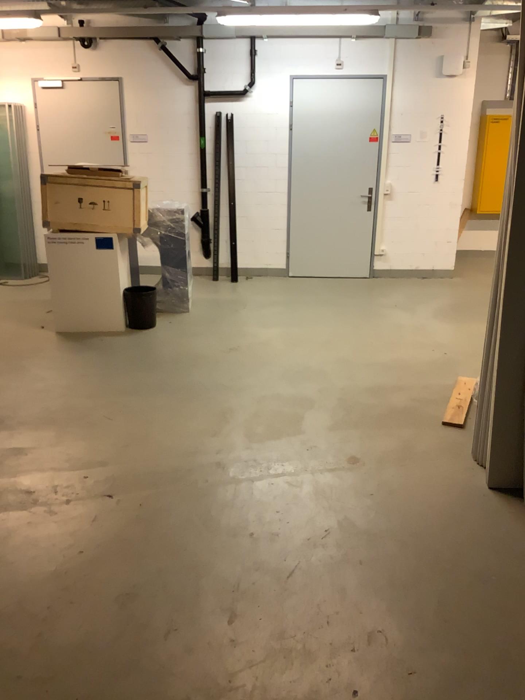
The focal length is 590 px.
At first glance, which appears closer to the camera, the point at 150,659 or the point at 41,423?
the point at 150,659

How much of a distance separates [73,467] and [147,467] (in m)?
0.38

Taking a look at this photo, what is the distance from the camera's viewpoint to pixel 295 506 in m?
2.74

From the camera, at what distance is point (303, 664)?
1902mm

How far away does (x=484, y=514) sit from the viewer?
2.67 metres

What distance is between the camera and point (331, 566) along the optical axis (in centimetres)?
234

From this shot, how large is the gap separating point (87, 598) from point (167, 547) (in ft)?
1.26

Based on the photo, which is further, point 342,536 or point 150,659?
point 342,536

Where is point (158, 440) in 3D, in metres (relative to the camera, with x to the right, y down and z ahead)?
(-0.58, 0.56, 3.33)

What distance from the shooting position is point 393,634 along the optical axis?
2.02 meters

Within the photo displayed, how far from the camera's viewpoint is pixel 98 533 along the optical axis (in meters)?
2.54

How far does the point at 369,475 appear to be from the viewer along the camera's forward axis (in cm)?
298

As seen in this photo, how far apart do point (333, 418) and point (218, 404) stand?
0.75 metres

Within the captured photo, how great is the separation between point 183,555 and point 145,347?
265 centimetres

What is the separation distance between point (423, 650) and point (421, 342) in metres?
3.31

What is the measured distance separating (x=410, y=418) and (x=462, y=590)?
1464 millimetres

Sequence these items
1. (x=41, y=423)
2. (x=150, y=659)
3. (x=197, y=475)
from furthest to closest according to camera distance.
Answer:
1. (x=41, y=423)
2. (x=197, y=475)
3. (x=150, y=659)

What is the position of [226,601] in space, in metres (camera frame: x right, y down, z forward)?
(-0.13, 0.96, 2.17)

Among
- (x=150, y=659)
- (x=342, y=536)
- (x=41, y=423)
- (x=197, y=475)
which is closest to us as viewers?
(x=150, y=659)

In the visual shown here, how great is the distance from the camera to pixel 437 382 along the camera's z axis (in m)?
4.16

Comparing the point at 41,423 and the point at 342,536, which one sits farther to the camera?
the point at 41,423

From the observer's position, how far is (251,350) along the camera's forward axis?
477cm

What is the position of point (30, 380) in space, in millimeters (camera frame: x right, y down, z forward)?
(-1642, 268, 4156)
